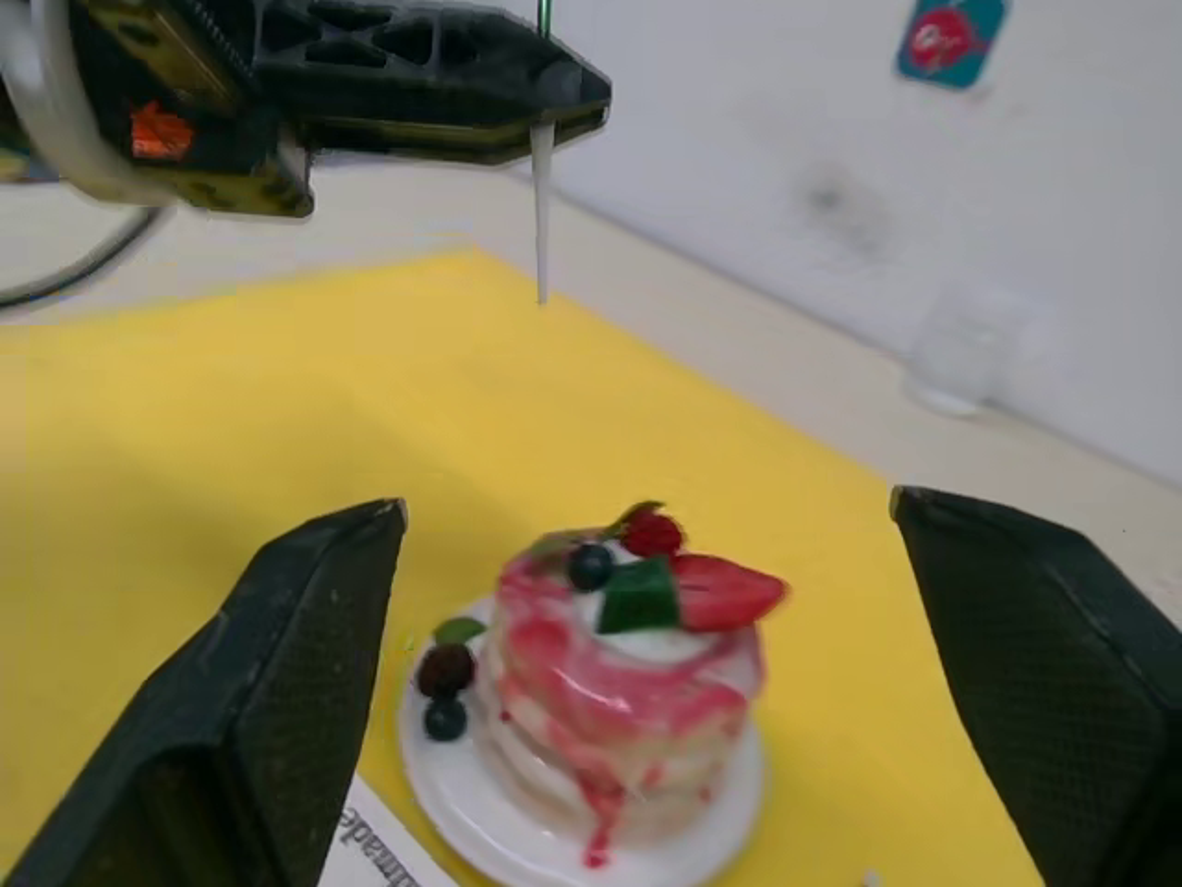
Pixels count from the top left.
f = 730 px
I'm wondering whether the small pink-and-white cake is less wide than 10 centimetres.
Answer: Yes.
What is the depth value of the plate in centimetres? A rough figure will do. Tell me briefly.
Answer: Estimated at 21 centimetres.
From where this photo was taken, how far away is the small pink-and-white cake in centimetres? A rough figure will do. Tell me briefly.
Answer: The depth is 19 centimetres.
